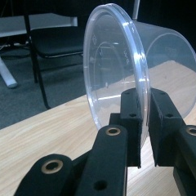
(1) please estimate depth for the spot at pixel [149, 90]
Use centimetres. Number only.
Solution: 9
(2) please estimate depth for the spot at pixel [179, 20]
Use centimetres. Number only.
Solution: 138
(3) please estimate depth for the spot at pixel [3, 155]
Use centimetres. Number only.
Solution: 37
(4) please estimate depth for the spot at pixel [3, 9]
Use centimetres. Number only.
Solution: 173
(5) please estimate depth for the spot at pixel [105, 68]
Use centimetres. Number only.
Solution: 20
